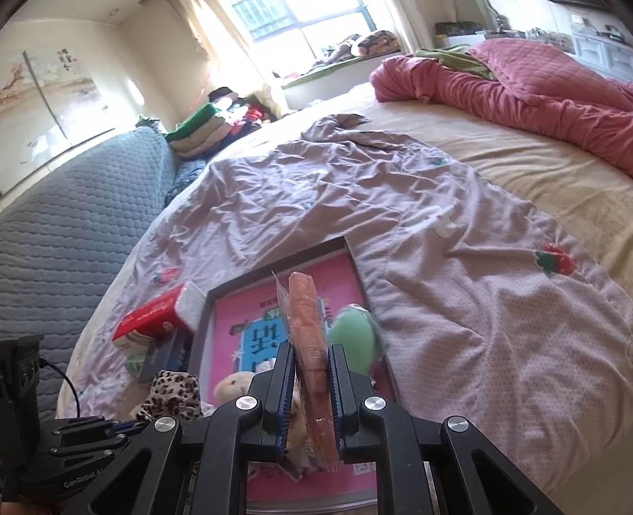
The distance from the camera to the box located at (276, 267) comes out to three hundred seventy-six millimetres.
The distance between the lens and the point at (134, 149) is one thousand two hundred seventy-eight millimetres.
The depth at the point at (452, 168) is three hundred ninety-one millimetres.
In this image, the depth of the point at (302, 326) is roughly one hundred twenty-two millimetres.
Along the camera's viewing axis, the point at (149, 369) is two hundred seventy-five millimetres out.
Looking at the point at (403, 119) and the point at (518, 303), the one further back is the point at (403, 119).
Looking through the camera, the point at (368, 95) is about one thousand two hundred sixty-two millimetres away.
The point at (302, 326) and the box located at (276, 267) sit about two hundred fifty-nine millimetres from each other.
